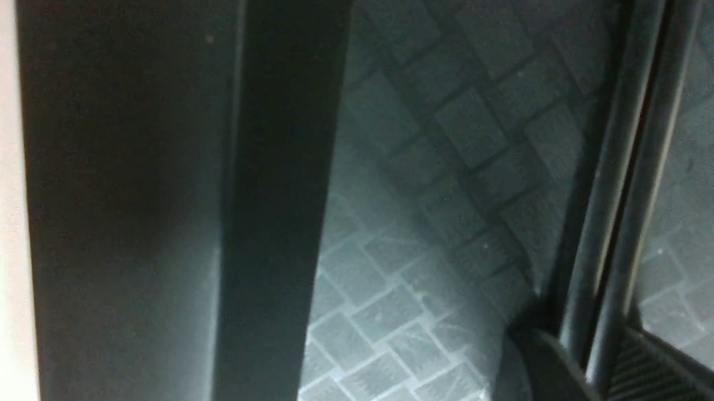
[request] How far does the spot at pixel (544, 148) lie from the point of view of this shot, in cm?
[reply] 10.0 cm
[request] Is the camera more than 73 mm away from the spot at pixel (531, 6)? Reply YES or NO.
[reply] YES
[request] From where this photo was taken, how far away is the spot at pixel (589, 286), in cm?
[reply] 10.8 cm
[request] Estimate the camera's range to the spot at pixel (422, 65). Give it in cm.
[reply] 9.4 cm
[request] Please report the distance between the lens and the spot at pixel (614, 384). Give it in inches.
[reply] 4.2 in
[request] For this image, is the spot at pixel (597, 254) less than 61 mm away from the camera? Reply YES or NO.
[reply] NO
